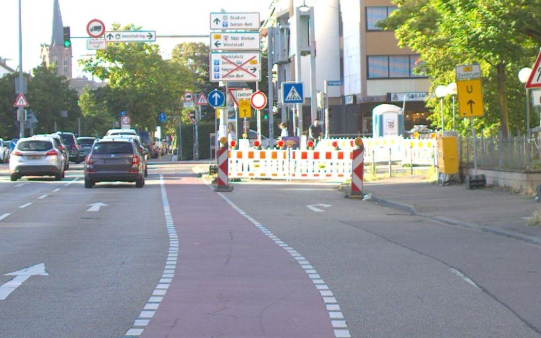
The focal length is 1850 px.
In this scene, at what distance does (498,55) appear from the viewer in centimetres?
4982

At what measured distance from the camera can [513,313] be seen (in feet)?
51.4

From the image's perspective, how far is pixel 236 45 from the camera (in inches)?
2780

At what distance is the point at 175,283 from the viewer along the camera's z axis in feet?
60.8

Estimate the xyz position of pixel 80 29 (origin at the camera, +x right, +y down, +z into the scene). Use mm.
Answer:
(-7226, -5233, 70053)

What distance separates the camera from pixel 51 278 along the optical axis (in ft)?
63.1

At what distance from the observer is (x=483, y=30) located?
134 ft

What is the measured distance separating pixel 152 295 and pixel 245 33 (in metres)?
53.8

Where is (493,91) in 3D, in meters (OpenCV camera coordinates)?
(5.32, -1.84, 44.24)

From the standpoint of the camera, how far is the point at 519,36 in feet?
135

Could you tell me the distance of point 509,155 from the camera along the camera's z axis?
45211mm

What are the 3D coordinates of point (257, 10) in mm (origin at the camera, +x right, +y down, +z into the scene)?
(-488, -6011, 70662)

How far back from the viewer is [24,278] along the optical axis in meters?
19.1

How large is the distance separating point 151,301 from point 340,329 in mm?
2723
